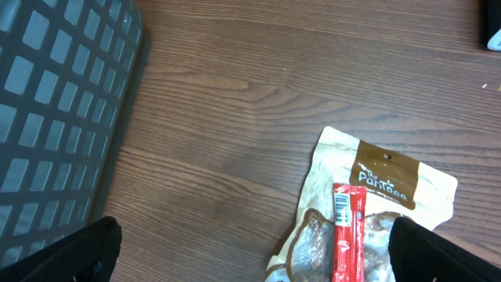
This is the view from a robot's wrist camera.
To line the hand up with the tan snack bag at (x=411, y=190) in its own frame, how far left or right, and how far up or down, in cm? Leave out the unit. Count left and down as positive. [-17.1, 9.4]
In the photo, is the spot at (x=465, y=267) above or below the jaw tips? below
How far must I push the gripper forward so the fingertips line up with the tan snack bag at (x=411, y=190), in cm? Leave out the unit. 15.0
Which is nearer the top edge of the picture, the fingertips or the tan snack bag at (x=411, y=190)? the tan snack bag at (x=411, y=190)
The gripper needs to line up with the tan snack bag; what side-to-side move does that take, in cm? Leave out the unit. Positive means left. -17.1
